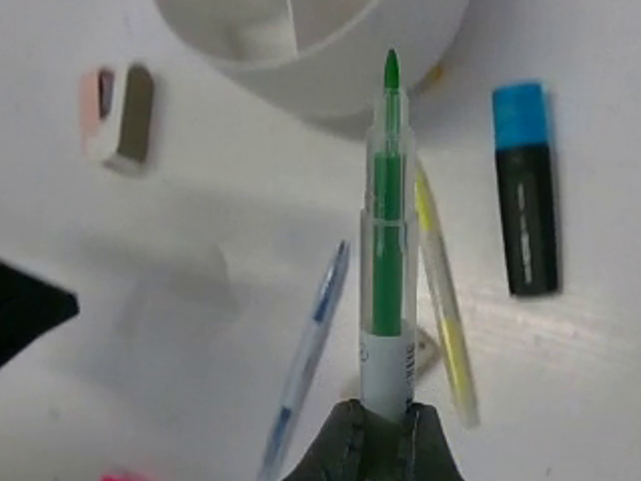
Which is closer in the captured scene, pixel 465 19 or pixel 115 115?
pixel 465 19

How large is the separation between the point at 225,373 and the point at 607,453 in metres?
0.215

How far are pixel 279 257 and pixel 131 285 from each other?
103 mm

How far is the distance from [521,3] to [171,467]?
0.320m

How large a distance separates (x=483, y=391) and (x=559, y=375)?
0.039 metres

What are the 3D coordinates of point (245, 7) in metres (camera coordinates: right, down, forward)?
(-0.038, -0.120, 0.430)

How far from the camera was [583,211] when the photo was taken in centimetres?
37.2

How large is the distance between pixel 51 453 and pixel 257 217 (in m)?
0.199

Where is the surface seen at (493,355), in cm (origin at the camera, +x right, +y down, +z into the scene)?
(8.5, 5.7, 37.9)

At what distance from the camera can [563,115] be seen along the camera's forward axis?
0.387m

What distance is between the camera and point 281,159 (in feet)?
1.506

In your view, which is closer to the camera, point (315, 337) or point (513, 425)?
point (513, 425)

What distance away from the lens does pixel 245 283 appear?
1.490 feet

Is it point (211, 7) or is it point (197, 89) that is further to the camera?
point (197, 89)

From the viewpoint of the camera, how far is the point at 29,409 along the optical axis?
512 mm

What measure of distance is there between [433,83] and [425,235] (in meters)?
0.083

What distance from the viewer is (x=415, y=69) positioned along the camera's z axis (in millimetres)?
394

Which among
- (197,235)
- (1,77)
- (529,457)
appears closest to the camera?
(529,457)

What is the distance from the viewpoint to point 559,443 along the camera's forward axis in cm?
35.5

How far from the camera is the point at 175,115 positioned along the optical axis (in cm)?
50.1

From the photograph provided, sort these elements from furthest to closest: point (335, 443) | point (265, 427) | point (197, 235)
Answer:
point (197, 235) → point (265, 427) → point (335, 443)

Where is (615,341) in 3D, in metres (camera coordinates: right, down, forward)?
(0.138, 0.047, 0.352)

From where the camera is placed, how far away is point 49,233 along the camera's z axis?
53.2cm
